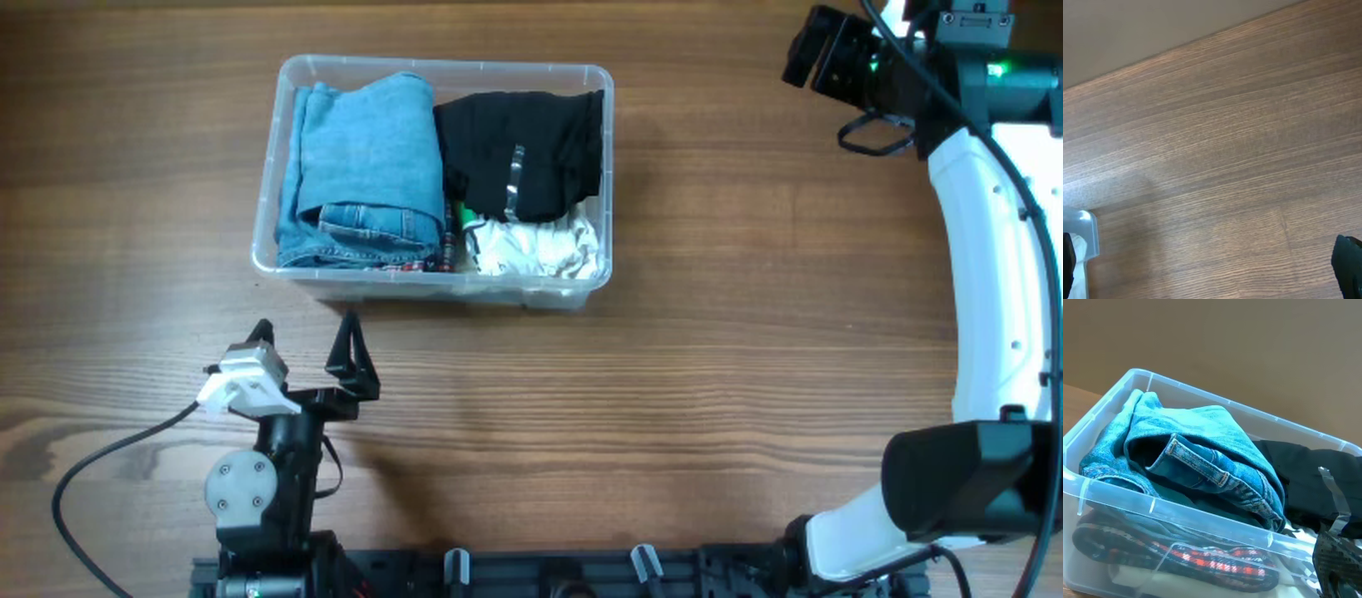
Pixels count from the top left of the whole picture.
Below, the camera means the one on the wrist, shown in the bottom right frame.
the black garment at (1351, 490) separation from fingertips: 27.5 cm
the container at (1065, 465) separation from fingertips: 11.8 cm
